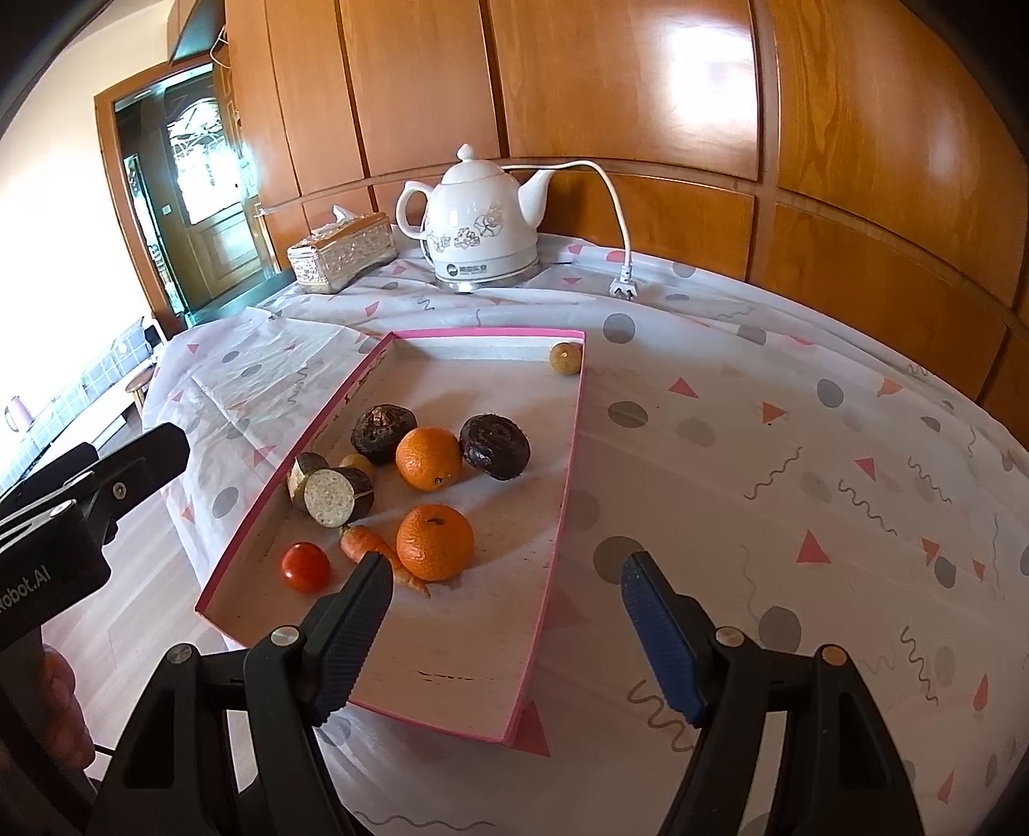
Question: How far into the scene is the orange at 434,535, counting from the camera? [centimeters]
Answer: It's 18 cm away.

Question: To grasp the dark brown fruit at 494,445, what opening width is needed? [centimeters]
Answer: I'd say 4 cm.

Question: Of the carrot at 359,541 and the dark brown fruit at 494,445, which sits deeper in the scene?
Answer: The dark brown fruit, I'd say.

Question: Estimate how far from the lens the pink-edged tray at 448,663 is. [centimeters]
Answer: Somewhere near 17 cm.

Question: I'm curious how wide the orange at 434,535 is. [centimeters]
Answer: Looks like 4 cm.

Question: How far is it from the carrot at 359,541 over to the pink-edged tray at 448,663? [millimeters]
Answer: It's about 80 mm.

